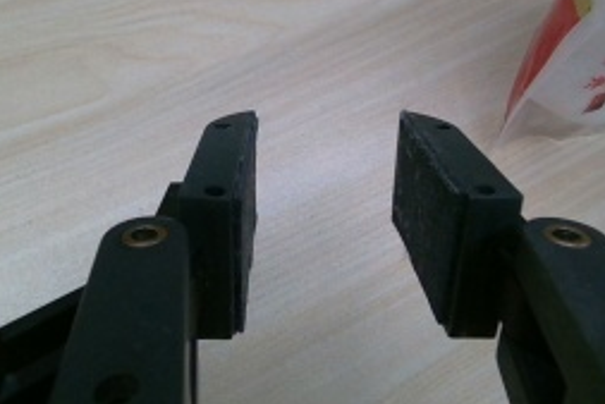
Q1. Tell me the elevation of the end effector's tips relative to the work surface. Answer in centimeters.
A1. The tips are 4.4 centimeters up.

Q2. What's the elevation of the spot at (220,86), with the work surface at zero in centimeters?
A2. Its height is 0.0 centimeters.

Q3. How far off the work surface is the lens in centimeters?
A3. The camera is at 14.3 centimeters.

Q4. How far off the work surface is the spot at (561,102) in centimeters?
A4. It's 2.5 centimeters up.

